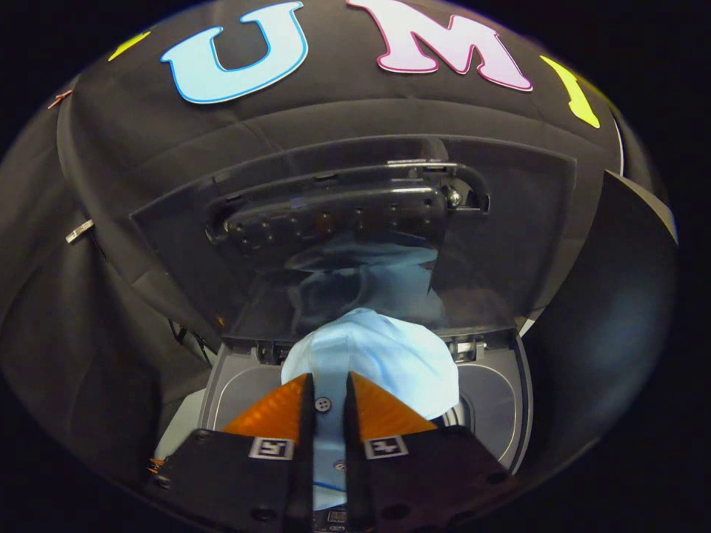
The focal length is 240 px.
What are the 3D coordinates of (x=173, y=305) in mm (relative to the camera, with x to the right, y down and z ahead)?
(-681, 163, 717)

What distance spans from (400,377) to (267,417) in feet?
0.30

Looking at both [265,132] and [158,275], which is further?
[158,275]

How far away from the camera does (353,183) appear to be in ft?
0.47

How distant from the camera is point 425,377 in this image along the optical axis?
5.59 inches

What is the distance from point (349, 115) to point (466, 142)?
0.34 m

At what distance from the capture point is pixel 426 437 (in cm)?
6.0

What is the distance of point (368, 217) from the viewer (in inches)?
5.87

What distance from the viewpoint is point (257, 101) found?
12.53 inches

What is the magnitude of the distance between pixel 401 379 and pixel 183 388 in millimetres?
1423

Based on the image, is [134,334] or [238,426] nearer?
[238,426]

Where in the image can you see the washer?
(502, 403)

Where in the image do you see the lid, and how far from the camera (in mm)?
(354, 244), 170 mm

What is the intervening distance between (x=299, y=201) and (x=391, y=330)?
121mm

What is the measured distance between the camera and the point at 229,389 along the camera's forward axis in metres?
0.23

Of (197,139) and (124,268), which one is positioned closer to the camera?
(197,139)

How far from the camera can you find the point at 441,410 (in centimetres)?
12.7

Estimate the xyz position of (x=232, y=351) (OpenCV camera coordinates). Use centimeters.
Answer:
(-15.2, 12.2, 26.0)

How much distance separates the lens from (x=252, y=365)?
25.6cm

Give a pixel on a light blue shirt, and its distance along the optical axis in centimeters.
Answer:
(369, 355), 15.1 centimeters
